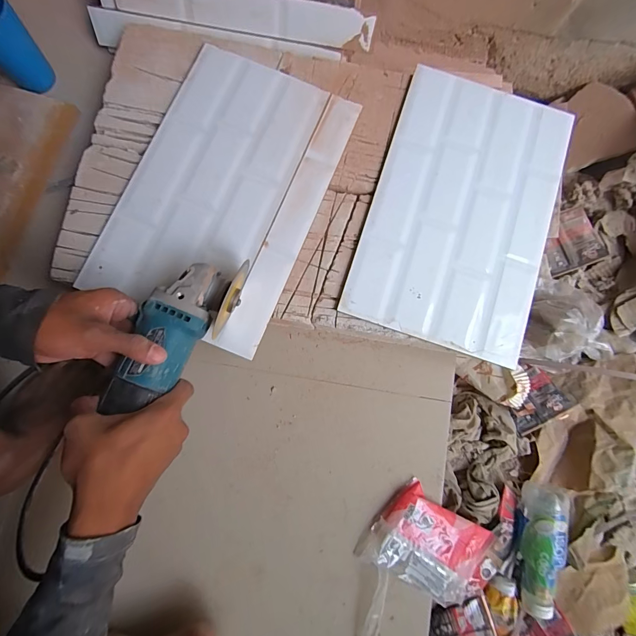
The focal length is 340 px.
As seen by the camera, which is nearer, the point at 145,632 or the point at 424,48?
the point at 145,632

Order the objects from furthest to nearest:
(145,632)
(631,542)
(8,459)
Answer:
(631,542)
(145,632)
(8,459)

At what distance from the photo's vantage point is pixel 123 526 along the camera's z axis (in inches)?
11.19

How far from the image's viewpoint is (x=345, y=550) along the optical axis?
48.4 centimetres

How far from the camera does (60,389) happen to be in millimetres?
456

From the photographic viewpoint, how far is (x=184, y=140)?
464 mm

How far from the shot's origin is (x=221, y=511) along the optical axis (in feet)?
1.584

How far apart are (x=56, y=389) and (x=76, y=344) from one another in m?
0.210

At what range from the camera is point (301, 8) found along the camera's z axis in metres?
0.485

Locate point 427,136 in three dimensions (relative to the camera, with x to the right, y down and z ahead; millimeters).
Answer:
(157, -260, 488)

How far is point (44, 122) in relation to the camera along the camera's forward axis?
522 millimetres

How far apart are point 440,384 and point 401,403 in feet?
0.222

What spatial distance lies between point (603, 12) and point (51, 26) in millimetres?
862

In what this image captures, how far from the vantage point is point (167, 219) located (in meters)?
0.450

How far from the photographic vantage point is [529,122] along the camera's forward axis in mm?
497

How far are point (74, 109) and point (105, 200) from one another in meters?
0.211

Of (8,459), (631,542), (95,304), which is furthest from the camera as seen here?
(631,542)

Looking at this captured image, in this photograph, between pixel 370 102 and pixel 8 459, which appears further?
pixel 370 102

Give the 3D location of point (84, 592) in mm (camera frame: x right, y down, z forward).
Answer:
(-175, 205, 254)

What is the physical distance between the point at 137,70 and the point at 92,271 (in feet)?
0.972

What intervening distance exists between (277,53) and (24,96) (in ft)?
1.312

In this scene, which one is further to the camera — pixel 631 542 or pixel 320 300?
pixel 631 542

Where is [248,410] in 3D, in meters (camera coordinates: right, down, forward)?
(-0.102, 0.137, 0.504)
